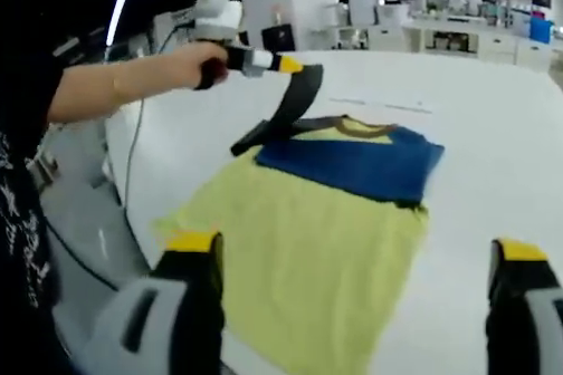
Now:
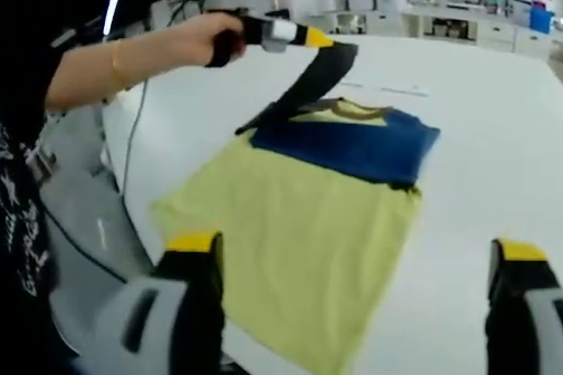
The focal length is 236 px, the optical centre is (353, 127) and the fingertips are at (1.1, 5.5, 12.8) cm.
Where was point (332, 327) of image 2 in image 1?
[339, 345]
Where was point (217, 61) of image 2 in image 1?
[204, 84]
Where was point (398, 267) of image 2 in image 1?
[406, 287]
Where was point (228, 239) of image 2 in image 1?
[229, 241]
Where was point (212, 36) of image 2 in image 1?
[201, 62]
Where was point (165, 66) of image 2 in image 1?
[160, 88]
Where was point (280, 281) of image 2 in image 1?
[287, 299]
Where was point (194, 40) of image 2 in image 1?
[185, 65]
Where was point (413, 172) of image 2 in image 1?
[419, 190]
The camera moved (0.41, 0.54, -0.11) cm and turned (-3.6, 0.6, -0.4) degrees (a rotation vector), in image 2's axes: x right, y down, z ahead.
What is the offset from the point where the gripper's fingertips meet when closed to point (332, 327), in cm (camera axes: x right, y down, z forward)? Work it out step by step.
Same point in image 1: (339, 345)
Lens distortion: too large to triangulate
Depth by eye ≈ 15.6 cm
Right of the camera ≈ -1.9 cm
Down from the camera ≈ 18.2 cm
From the fingertips = (right, down, depth) - fingertips = (-1.9, 18.2, 15.6) - (1.1, 5.5, 12.8) = (-3.0, 12.7, 2.8) cm
Would closing now pinch that exact spot? no
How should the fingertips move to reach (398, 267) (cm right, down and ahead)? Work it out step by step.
Same point in image 1: (406, 287)
Lens distortion: too large to triangulate
Depth by eye ≈ 20.3 cm
Right of the camera ≈ 4.5 cm
Down from the camera ≈ 14.0 cm
From the fingertips = (right, down, depth) - fingertips = (4.5, 14.0, 20.3) - (1.1, 5.5, 12.8) = (3.4, 8.5, 7.5) cm
Would closing now pinch that exact spot? no
